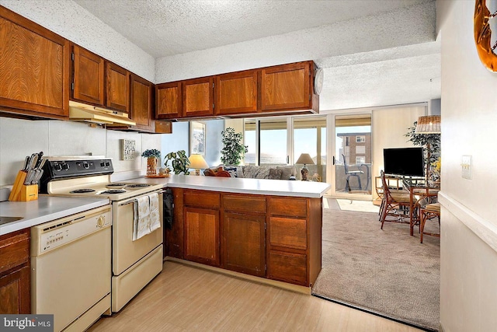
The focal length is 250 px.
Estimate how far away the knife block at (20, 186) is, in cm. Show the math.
Edge pixels: (23, 170), (23, 201)
Real span ≈ 22.3 cm
Span in pixels = 201 - 170 = 31 px
Depth = focal length × real span / span in pixels = 250 × 22.3 / 31 = 179.8 cm
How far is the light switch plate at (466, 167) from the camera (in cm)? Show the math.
Edge pixels: (466, 155), (466, 179)
Real span ≈ 12.1 cm
Span in pixels = 179 - 155 = 24 px
Depth = focal length × real span / span in pixels = 250 × 12.1 / 24 = 126.0 cm
